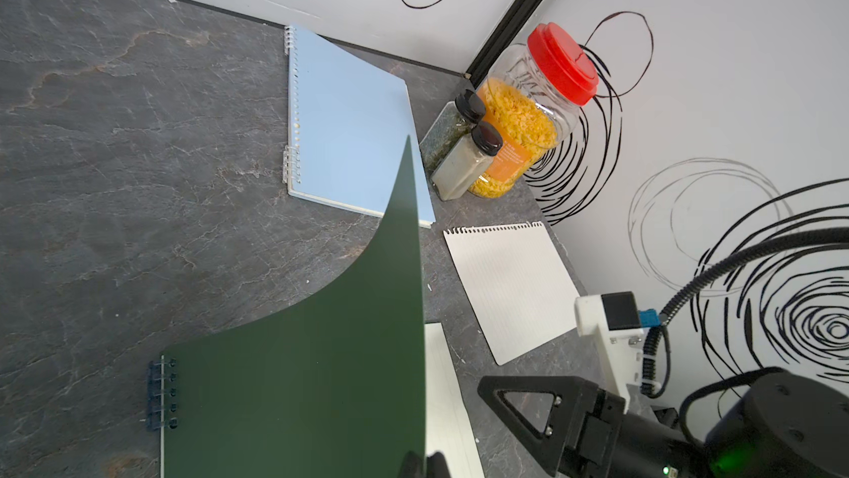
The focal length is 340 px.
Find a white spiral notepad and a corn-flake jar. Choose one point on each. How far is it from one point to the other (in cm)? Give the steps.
White spiral notepad: pixel (514, 275), depth ≈ 51.2 cm
Corn-flake jar: pixel (537, 86), depth ≈ 42.2 cm
Offset in the image plane ≈ 22.2 cm
Depth offset = 51.2 - 42.2 = 9.0 cm
Straight-line distance = sqrt(offset in the image plane^2 + depth offset^2) = sqrt(22.2^2 + 9.0^2) = 24.0 cm
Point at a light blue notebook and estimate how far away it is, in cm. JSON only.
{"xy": [352, 124], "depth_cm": 45.0}
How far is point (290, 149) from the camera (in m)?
0.37
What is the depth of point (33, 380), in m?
0.20
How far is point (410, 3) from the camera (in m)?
0.56
